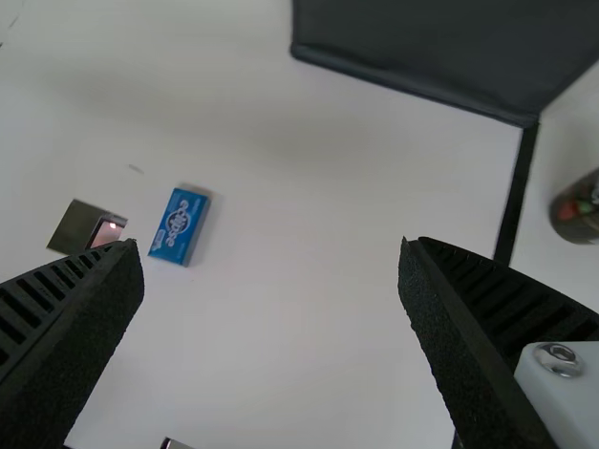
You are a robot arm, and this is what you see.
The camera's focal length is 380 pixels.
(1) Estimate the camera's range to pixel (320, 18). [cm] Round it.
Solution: 40 centimetres
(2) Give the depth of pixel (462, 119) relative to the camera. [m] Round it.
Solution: 0.44 metres
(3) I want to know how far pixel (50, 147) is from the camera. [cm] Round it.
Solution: 43 centimetres
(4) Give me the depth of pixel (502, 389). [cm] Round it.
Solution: 6 centimetres
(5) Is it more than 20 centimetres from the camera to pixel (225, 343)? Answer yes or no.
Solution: Yes
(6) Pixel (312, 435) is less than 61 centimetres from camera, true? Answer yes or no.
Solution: Yes
